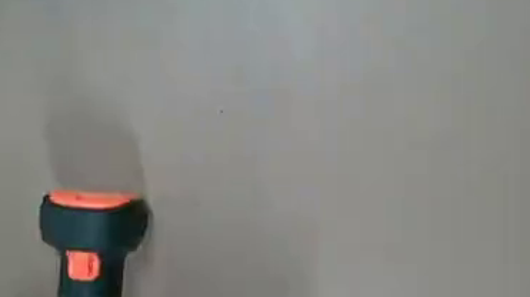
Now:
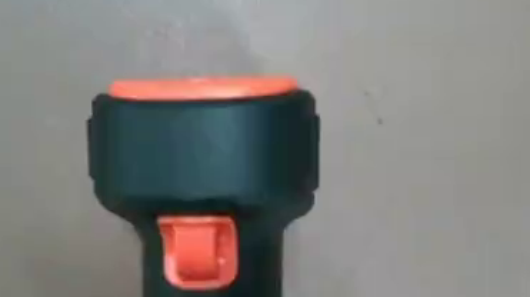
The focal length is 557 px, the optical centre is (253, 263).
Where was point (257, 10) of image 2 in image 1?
[137, 142]
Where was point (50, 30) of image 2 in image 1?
[26, 136]
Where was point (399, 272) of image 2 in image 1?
[200, 293]
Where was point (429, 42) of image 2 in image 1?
[229, 172]
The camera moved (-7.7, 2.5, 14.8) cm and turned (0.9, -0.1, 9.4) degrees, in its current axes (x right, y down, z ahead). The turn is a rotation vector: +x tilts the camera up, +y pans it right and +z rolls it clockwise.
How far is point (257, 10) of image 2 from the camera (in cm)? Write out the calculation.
Match in image 1: (137, 142)
Lens distortion: small
Corrected for the turn = (137, 142) rotated by (-0.9, 0.1, -9.4) degrees = (121, 172)
Shift in y = 172 − 10 = 162 px
Pixels from centre = 172 − 263 = -91 px
Depth = (focal length × move down − pixels from centre × move ahead) ÷ shift = (557 × 2.5 − (-91) × 14.8) ÷ 162 = (1392.5 − (-1346.8)) ÷ 162 = 2739.3 ÷ 162 = 16.9 cm
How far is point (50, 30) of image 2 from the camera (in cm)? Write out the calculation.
Match in image 1: (26, 136)
Lens distortion: small
Corrected for the turn = (26, 136) rotated by (-0.9, 0.1, -9.4) degrees = (11, 184)
Shift in y = 184 − 30 = 154 px
Pixels from centre = 184 − 263 = -79 px
Depth = (focal length × move down − pixels from centre × move ahead) ÷ shift = (557 × 2.5 − (-79) × 14.8) ÷ 154 = (1392.5 − (-1169.2)) ÷ 154 = 2561.7 ÷ 154 = 16.6 cm
